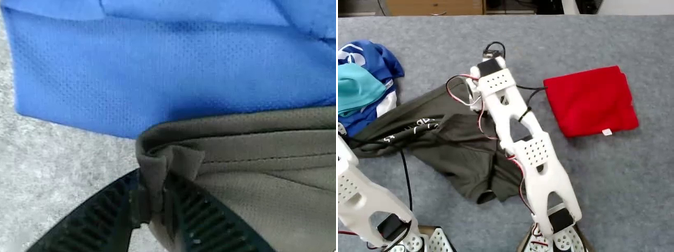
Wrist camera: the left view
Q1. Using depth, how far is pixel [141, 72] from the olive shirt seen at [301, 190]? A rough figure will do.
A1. 8cm

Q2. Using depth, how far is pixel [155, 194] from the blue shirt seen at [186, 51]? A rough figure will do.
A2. 5cm

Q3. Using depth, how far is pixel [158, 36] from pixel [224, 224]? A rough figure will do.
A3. 6cm

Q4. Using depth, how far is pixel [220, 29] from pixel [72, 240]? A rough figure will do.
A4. 8cm

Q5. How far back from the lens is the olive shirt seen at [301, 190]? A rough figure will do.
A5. 14cm

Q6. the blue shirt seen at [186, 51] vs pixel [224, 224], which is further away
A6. the blue shirt seen at [186, 51]

